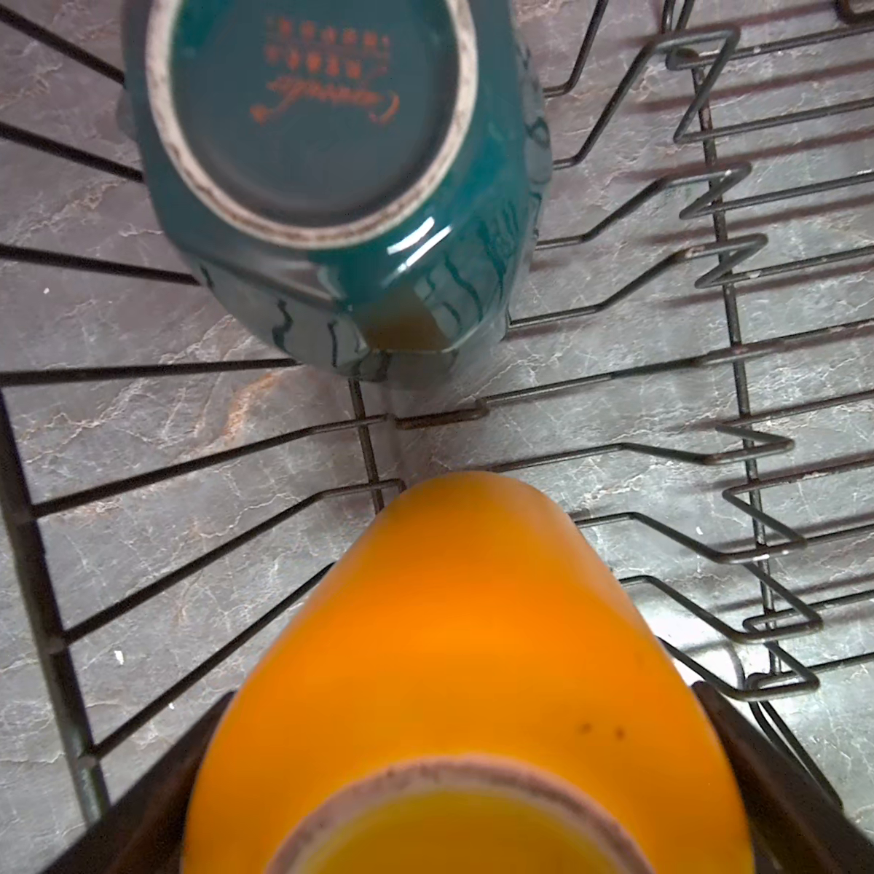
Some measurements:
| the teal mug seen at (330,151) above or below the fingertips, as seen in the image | above |
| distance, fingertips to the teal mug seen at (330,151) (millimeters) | 93 |
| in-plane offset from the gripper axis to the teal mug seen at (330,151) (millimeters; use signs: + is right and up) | -19, 90 |
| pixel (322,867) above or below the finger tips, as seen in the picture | below |
